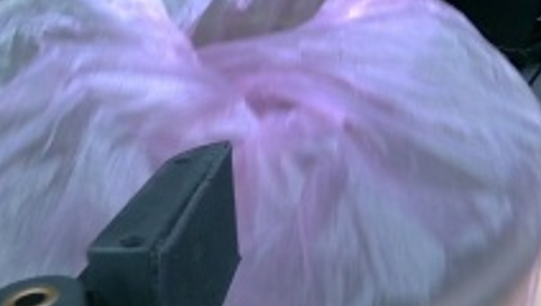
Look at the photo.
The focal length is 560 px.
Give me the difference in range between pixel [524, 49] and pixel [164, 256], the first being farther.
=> 155 cm
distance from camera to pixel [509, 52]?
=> 163 cm
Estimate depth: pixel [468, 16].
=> 165 cm
